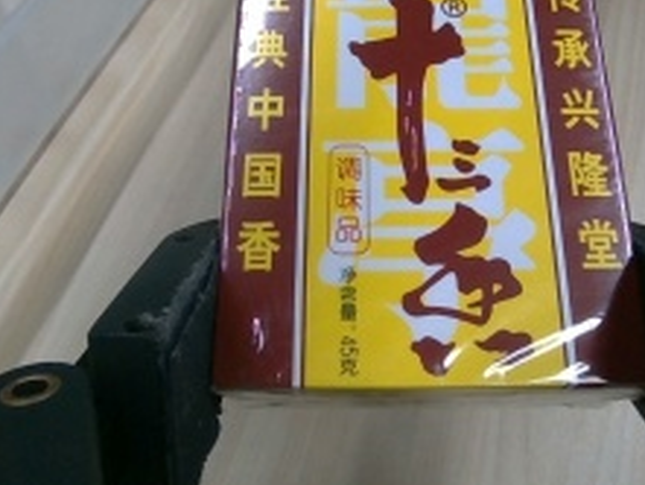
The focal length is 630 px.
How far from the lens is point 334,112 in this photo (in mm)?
85

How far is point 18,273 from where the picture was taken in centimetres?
18.4

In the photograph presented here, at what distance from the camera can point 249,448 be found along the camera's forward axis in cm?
16.2

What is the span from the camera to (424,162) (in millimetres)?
82

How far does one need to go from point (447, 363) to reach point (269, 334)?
21mm

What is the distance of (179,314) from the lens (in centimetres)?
6.8

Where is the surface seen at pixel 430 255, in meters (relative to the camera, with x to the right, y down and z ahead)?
(0.013, 0.002, 0.077)

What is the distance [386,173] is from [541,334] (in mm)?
28

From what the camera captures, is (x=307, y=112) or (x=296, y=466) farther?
(x=296, y=466)

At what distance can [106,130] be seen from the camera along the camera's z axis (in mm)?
210

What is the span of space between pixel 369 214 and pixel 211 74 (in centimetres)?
15.9

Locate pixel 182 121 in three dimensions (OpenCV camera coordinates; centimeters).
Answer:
(-4.6, -4.0, 21.2)

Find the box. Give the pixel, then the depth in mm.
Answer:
(424, 138), 83 mm

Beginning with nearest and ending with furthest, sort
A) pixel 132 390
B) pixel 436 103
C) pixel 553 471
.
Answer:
pixel 132 390 → pixel 436 103 → pixel 553 471

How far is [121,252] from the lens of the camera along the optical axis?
188 mm

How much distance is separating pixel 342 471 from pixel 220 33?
15.8cm

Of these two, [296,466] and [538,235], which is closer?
[538,235]

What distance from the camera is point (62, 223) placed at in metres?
0.192
